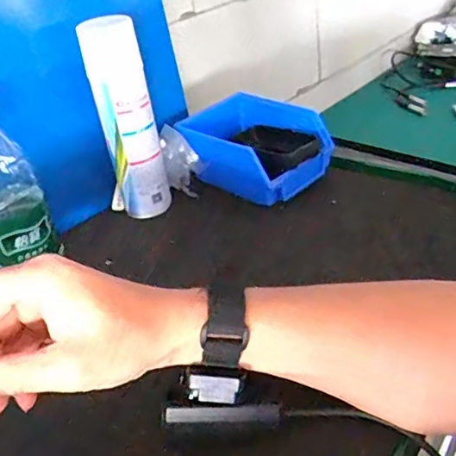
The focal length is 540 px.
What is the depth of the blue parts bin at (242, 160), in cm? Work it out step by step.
Edge pixels: (198, 178), (322, 117)
True span ≈ 15.1 cm
Span in pixels = √((322 - 198)² + (178 - 117)²) = 138 px
Distance = focal length × true span / span in pixels = 540 × 15.1 / 138 = 59.1 cm
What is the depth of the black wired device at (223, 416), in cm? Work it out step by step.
Edge pixels: (163, 416), (282, 414)
True span ≈ 6.9 cm
Span in pixels = √((282 - 163)² + (416 - 414)²) = 119 px
Distance = focal length × true span / span in pixels = 540 × 6.9 / 119 = 31.3 cm
